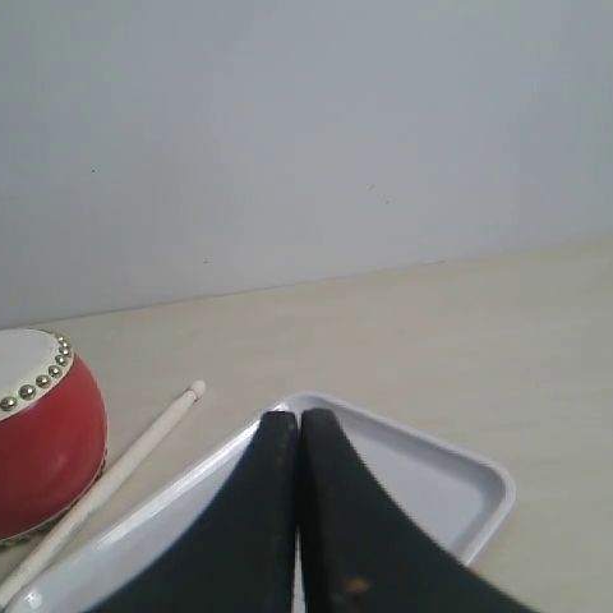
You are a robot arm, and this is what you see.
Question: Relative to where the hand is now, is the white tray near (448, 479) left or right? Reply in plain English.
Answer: With respect to the fingers, the white tray near (448, 479) is located on the right.

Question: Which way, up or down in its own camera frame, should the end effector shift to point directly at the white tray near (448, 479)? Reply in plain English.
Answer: In the camera picture, the vertical way to aim at the white tray near (448, 479) is down.

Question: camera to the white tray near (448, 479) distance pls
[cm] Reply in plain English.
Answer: The white tray near (448, 479) appears at a camera distance of 40.2 cm.

